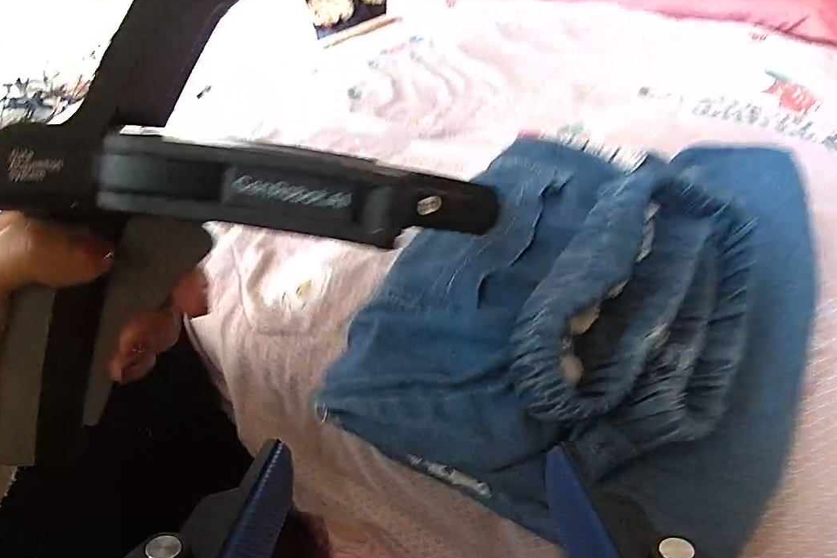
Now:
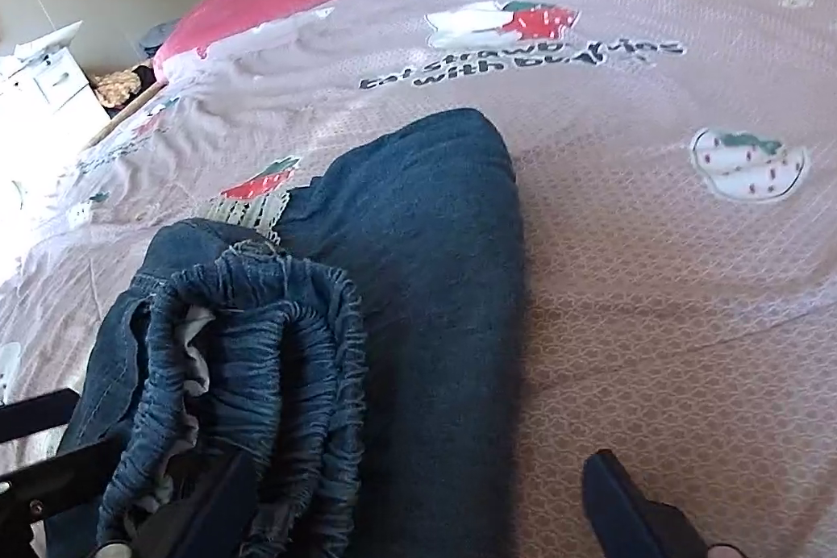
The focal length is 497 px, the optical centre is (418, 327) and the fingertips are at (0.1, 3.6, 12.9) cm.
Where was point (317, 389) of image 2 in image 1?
[717, 288]
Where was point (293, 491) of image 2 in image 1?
[691, 348]
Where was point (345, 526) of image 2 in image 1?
[727, 382]
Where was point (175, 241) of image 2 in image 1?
[552, 150]
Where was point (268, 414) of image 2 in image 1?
[684, 289]
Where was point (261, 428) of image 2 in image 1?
[678, 297]
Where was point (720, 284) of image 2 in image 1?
out of view
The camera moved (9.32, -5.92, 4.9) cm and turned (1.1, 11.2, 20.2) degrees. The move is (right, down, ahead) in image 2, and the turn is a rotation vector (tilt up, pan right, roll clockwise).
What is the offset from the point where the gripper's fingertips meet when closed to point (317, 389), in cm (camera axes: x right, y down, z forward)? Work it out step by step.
Same point in image 1: (717, 288)
Lens distortion: too large to triangulate
Depth by eye ≈ 12.4 cm
Right of the camera = (x − centre x) × depth ÷ focal length = (317 − 418) × 12.4 ÷ 497 = -2.5 cm
Down from the camera = (y − centre y) × depth ÷ focal length = (389 − 327) × 12.4 ÷ 497 = 1.5 cm
From the fingertips = (right, down, depth) − fingertips = (-2.5, 1.5, 12.4) − (0.1, 3.6, 12.9) = (-2.6, -2.1, -0.5) cm
Would closing now pinch that exact spot? no
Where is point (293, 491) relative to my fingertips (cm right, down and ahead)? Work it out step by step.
Same point in image 1: (691, 348)
Lens distortion: too large to triangulate
Depth by eye ≈ 11.7 cm
Right of the camera ≈ -3.2 cm
Down from the camera ≈ 4.1 cm
From the fingertips = (right, down, depth) − fingertips = (-3.2, 4.1, 11.7) − (0.1, 3.6, 12.9) = (-3.3, 0.5, -1.2) cm
Would closing now pinch that exact spot? maybe
